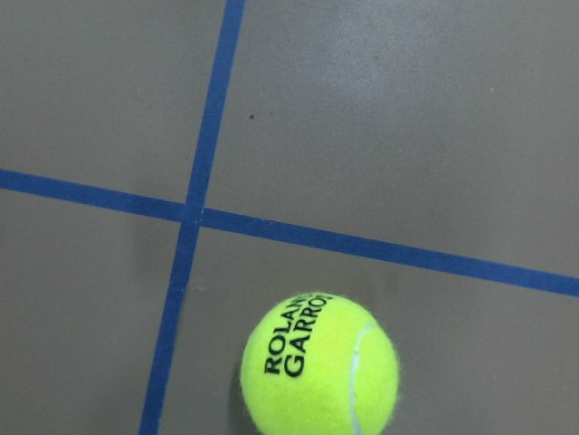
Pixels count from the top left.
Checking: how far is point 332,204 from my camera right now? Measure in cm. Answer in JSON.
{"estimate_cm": 22.5}
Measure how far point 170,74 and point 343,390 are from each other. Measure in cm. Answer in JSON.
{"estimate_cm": 17.8}
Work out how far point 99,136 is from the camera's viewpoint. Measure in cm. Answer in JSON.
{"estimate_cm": 22.3}
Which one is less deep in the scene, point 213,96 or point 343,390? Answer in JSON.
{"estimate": "point 343,390"}
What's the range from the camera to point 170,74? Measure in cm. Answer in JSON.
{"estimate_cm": 22.5}
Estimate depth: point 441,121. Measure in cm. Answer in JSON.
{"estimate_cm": 22.8}
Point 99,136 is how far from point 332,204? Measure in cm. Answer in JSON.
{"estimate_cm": 13.0}
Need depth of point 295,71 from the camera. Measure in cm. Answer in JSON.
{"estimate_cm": 22.6}
